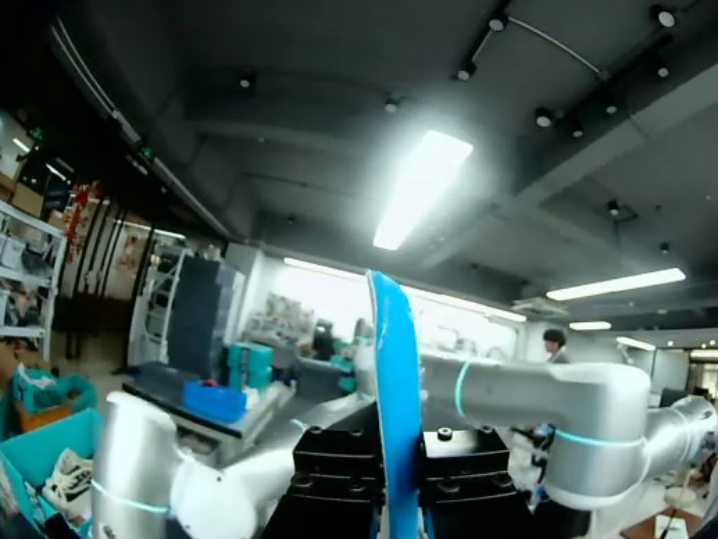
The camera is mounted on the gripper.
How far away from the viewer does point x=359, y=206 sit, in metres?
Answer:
roughly 3.831 m
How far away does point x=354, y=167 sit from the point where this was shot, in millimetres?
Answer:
roughly 3079 mm
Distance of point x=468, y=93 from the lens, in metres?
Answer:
roughly 1.796 m
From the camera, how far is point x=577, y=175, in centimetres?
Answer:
roughly 162.1 cm
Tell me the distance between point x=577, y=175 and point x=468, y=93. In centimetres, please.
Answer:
roughly 100.0 cm
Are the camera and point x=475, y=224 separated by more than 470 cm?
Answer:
no
